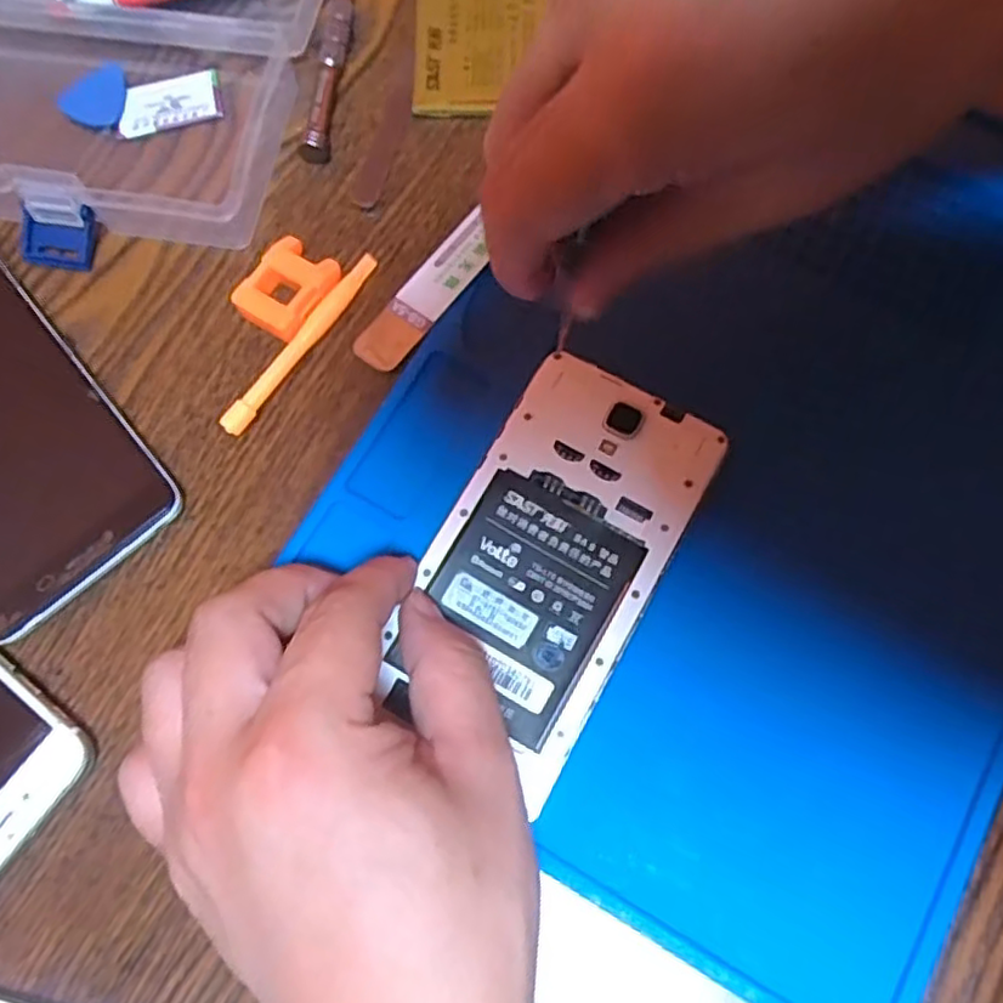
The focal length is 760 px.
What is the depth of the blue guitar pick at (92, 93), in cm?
31.0
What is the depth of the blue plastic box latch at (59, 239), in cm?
28.8
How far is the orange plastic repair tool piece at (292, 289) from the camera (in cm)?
28.0
